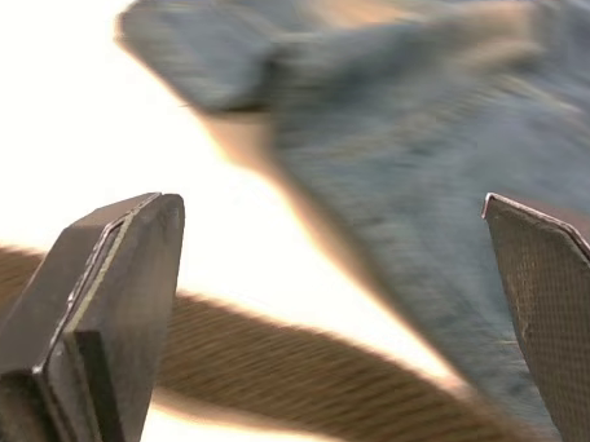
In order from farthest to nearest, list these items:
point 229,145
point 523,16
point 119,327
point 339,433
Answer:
point 523,16 > point 229,145 > point 339,433 > point 119,327

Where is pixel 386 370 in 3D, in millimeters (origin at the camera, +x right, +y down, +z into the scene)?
(24, 40, 139)

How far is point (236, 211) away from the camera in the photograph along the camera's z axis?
17.6cm

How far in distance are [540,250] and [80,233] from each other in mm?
66

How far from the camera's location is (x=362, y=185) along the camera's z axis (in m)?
0.18

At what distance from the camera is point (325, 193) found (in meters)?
0.18

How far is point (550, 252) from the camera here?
0.07 m

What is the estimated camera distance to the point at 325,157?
189 mm

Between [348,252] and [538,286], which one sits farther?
[348,252]

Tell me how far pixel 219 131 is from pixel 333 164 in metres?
0.05

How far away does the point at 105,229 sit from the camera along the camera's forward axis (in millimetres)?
70

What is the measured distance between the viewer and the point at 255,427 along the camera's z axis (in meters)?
0.13

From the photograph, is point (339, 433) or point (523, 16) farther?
point (523, 16)

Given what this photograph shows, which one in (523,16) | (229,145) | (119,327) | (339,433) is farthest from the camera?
(523,16)

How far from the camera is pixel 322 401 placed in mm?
134

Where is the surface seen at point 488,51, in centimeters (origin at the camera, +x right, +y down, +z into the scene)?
(9.6, -8.5, 24.5)

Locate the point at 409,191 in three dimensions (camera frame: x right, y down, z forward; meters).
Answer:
(0.040, -0.010, 0.177)

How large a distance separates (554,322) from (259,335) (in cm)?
8.7

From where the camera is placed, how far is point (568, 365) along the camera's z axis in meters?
0.07

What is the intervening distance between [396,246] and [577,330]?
96 mm

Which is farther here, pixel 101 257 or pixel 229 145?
pixel 229 145

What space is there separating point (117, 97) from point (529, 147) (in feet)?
0.58
